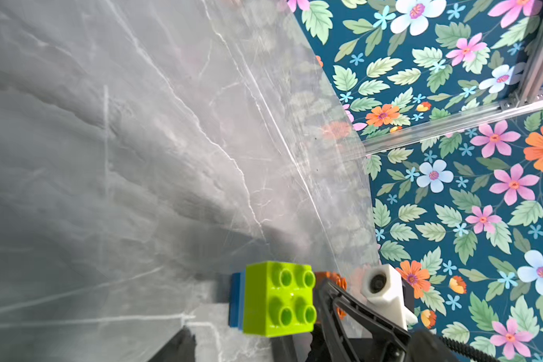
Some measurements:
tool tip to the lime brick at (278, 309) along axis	0.021 meters
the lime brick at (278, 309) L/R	left
